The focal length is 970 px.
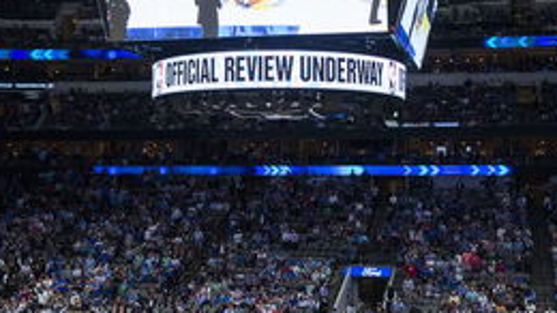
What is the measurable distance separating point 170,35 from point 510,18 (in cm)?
3194

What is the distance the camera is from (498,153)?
47229 mm

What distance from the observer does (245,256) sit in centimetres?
4139

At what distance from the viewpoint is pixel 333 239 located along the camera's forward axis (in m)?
42.6

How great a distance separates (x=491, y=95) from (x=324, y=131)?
8.76 metres

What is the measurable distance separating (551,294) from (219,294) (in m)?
12.8

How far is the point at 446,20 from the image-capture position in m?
51.9

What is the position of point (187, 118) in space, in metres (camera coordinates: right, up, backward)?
(-4.48, 1.85, -47.89)

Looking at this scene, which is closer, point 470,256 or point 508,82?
point 470,256

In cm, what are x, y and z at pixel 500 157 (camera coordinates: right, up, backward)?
(1050, -5, -4558)

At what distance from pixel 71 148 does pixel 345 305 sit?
72.0 ft

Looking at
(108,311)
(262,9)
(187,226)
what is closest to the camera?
(262,9)

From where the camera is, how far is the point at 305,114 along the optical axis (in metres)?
26.7

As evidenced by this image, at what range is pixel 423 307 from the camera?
35.6 meters

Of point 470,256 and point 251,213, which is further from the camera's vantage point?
point 251,213

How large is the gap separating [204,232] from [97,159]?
9041 millimetres

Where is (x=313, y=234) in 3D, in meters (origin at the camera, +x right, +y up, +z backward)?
(1.59, -3.50, -43.25)

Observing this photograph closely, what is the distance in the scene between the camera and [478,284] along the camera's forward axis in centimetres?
3693

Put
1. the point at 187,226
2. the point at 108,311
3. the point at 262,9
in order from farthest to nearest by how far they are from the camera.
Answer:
the point at 187,226
the point at 108,311
the point at 262,9

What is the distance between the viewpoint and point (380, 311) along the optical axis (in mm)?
35375

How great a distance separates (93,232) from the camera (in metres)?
44.2

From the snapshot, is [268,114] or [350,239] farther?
[350,239]

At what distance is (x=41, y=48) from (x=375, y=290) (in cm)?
2342
